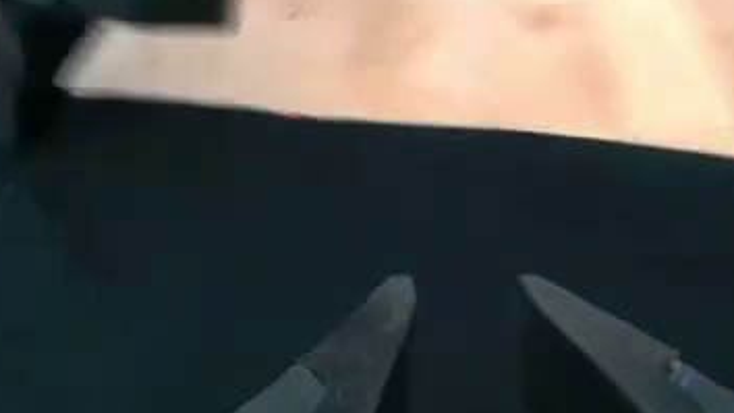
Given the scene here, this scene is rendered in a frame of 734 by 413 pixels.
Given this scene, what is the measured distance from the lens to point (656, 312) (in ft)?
0.726

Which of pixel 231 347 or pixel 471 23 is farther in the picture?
pixel 471 23

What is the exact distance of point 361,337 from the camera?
0.270ft

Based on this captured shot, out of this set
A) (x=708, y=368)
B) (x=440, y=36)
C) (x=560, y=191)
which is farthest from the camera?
(x=440, y=36)

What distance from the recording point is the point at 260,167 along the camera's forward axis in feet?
0.971

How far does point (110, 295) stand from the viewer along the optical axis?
26.4 cm

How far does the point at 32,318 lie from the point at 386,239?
0.139 m

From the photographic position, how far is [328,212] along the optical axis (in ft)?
0.895

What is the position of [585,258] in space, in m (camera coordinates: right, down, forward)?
(0.080, 0.019, 0.240)

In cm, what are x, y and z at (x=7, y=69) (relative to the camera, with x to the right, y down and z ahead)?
(-15.6, -5.9, 29.8)

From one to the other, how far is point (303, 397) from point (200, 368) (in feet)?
0.596

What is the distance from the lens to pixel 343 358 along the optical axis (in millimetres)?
76

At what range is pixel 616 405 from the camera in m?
0.068

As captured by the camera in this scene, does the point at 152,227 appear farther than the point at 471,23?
No

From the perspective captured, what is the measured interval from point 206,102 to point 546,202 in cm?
17.3

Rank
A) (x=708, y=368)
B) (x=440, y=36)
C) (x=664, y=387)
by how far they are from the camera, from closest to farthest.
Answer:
(x=664, y=387), (x=708, y=368), (x=440, y=36)

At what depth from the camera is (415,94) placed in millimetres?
315

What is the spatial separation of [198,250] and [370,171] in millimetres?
77

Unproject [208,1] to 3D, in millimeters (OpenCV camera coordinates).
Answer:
(-64, -84, 278)

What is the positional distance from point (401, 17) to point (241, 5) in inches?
3.81

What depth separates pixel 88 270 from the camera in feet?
0.898

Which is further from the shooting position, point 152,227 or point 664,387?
point 152,227

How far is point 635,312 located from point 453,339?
63mm
